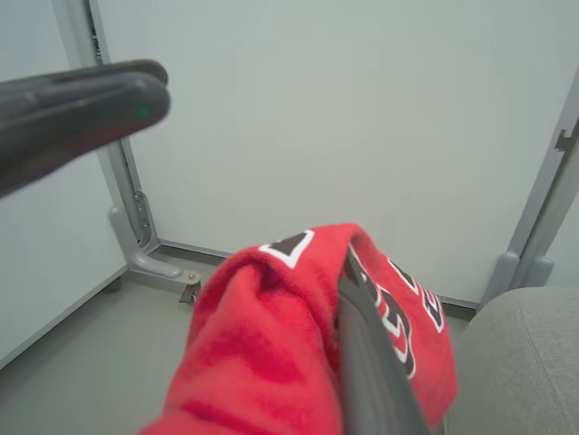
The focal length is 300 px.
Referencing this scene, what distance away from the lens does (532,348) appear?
30.0cm

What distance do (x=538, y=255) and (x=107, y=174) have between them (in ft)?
3.276

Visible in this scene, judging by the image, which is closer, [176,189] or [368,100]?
[368,100]

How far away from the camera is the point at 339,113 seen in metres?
0.598

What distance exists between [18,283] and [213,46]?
0.605 meters

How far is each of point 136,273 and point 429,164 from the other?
838mm

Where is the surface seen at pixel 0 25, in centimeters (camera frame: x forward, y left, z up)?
(49.4, 47.9, 31.7)

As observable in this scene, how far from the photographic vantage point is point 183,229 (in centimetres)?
90.4

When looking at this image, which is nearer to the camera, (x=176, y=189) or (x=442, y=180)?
(x=442, y=180)

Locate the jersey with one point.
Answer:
[265,338]

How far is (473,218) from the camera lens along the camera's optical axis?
0.598 meters

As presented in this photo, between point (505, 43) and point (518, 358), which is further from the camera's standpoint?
point (505, 43)

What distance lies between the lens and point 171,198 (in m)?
0.862

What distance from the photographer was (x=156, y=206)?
0.899 m

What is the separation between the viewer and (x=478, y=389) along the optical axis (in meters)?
0.340

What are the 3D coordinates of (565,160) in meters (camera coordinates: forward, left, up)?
(0.502, -0.513, 0.106)

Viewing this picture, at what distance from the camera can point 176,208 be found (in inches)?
34.41

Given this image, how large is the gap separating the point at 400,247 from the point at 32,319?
80.3 centimetres
